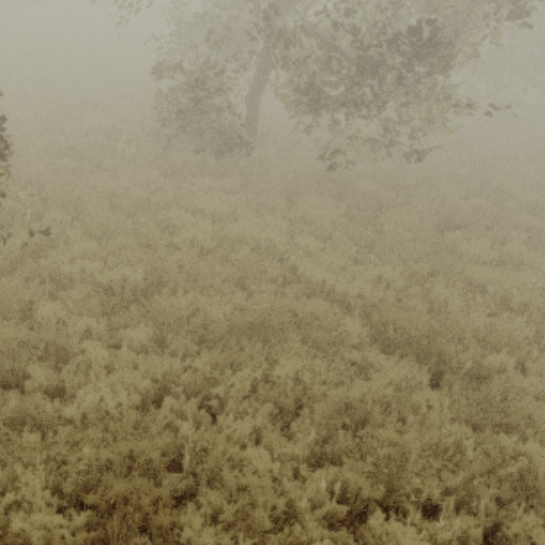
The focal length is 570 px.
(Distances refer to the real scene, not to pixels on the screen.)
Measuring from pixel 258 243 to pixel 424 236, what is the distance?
11.5ft

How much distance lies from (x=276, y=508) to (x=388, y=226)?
25.0 feet

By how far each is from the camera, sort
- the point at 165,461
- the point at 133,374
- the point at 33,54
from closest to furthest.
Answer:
1. the point at 165,461
2. the point at 133,374
3. the point at 33,54

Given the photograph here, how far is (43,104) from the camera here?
1782 cm

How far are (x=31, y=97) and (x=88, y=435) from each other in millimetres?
17575

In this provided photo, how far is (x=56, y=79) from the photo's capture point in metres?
23.0

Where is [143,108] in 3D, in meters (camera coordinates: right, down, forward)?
(-4.33, -5.28, 19.23)

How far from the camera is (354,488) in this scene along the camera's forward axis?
5.04 m

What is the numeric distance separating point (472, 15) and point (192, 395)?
35.1 ft

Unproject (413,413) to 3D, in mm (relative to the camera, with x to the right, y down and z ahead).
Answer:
(1556, 1636, 6705)

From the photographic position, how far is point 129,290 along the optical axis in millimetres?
7576

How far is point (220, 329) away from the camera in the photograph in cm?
678

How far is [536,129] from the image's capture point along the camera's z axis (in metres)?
29.1

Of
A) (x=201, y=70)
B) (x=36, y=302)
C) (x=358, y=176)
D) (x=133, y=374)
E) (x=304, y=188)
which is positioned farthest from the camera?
(x=358, y=176)

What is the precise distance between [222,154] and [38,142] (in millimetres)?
4684

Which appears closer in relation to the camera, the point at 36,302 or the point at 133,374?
the point at 133,374

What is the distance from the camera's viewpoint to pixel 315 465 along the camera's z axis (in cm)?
562

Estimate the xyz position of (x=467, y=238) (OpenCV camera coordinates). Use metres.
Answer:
(3.77, -0.57, 12.59)

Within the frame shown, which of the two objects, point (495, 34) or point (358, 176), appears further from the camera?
point (358, 176)

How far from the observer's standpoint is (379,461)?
509 cm

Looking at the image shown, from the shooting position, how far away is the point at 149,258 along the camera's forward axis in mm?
7979

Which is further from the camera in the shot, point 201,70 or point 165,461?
point 201,70

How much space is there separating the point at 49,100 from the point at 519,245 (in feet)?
47.1
